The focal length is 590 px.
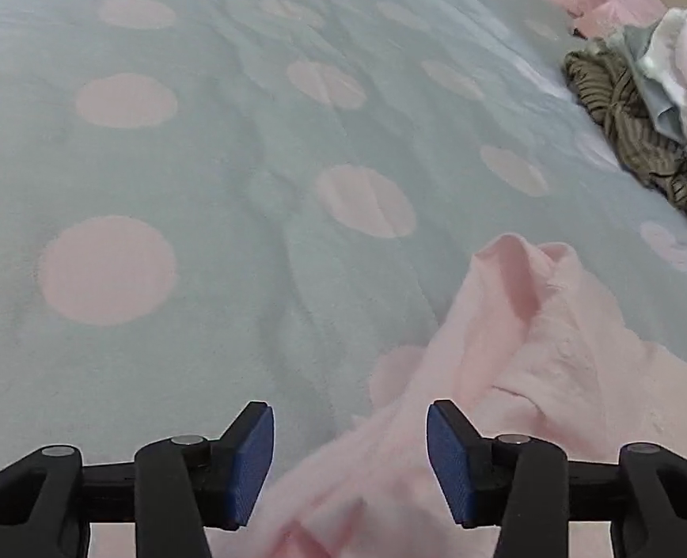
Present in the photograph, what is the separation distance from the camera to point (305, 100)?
427mm

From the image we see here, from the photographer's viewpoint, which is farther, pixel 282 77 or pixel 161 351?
pixel 282 77

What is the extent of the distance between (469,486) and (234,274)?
217mm

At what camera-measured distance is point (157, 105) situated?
365 mm

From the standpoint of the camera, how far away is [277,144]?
0.377 meters

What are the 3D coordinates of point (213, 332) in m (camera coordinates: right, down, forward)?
(-0.060, 0.025, 0.267)

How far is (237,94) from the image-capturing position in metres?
0.403

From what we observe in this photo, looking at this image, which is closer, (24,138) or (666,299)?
(24,138)

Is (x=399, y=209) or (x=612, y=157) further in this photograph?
(x=612, y=157)

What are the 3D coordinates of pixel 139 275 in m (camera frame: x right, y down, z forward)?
(-0.099, -0.002, 0.273)

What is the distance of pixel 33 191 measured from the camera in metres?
0.283

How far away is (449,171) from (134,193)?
0.230m

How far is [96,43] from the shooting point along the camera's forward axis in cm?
39.2

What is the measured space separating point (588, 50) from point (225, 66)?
53.6 cm

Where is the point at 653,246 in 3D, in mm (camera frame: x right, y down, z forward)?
(282, -29, 482)

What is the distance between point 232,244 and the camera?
30.6 centimetres

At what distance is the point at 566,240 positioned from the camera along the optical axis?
42.4cm

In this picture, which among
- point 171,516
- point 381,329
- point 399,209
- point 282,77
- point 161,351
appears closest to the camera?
point 171,516

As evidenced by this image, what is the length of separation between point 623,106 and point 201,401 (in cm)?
58.7

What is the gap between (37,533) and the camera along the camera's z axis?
0.217 feet

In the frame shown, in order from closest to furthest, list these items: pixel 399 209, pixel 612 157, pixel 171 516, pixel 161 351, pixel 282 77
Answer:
1. pixel 171 516
2. pixel 161 351
3. pixel 399 209
4. pixel 282 77
5. pixel 612 157

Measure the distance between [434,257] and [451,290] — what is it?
25 millimetres

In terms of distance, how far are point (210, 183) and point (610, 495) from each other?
28.9 centimetres
